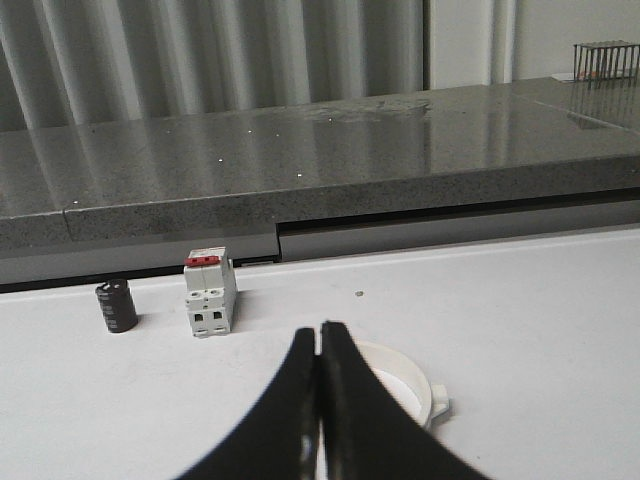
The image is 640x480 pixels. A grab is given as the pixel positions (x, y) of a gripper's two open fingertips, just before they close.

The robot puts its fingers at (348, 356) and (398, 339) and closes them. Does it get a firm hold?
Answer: No

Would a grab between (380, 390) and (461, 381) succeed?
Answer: Yes

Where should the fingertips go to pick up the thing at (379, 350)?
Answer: [[396, 389], [429, 376]]

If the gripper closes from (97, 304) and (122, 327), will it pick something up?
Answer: Yes

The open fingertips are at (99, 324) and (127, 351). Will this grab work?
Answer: No

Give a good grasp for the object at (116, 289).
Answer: [[91, 320], [145, 303]]

